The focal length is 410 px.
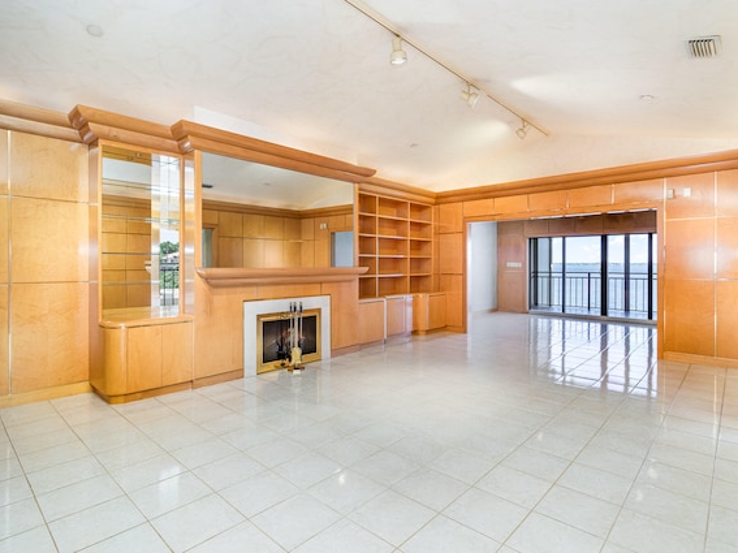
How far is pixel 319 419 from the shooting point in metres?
3.63

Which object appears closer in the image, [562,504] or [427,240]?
[562,504]

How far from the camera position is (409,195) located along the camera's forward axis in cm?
786

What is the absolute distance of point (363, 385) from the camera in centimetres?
465

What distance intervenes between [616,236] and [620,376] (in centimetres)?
646

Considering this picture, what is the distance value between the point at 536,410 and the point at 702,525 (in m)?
1.71

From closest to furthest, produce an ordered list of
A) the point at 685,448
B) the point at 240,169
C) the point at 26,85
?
the point at 685,448, the point at 26,85, the point at 240,169

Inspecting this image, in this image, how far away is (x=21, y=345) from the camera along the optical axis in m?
4.16

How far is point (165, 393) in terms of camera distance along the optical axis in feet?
14.5

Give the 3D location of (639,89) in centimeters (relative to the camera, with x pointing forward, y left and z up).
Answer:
(427, -289, 200)

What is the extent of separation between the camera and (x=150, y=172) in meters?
4.74

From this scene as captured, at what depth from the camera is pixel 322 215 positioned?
5883 millimetres

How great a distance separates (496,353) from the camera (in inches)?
248

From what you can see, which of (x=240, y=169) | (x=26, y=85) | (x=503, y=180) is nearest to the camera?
(x=26, y=85)

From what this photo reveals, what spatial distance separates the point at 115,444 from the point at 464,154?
6437 mm

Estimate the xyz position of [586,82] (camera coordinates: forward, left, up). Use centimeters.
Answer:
(433, -235, 209)

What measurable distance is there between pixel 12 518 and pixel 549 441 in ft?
11.2

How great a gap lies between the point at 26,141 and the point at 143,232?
1317 mm

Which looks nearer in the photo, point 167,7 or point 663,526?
point 663,526

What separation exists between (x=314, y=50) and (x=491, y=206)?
192 inches

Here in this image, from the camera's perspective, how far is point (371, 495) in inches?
95.2

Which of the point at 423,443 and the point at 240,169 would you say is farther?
the point at 240,169

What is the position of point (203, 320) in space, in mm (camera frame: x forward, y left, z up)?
(4683, 1866, -500)
